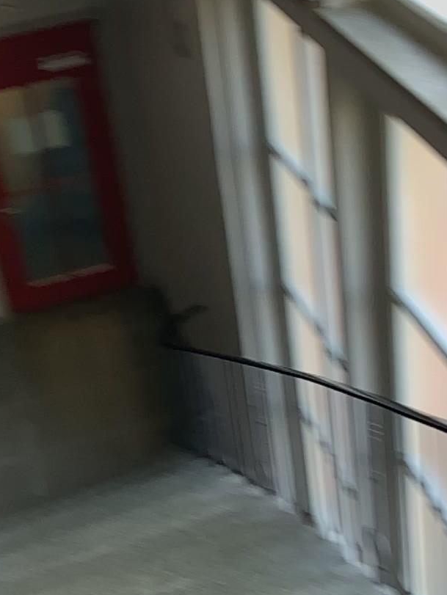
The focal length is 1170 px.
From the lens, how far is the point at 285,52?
16.3 ft

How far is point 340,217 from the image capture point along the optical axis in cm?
492

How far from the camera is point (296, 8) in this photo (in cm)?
454

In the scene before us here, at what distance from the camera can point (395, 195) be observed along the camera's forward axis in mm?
4542

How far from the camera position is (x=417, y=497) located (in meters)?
4.15

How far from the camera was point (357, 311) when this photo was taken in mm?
5003

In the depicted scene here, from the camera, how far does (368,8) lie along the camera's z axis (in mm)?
4098
